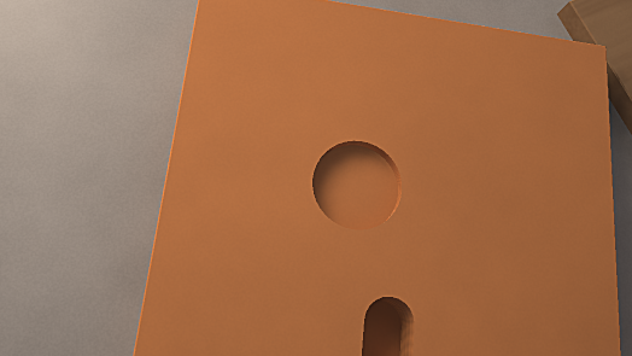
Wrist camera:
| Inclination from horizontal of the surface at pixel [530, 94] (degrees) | 0 |
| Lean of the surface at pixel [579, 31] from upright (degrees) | 1 |
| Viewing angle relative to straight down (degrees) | 16 |
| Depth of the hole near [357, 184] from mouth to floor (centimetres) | 0.5 |
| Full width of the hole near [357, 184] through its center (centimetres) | 2.9 |
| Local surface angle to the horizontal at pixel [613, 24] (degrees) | 0 |
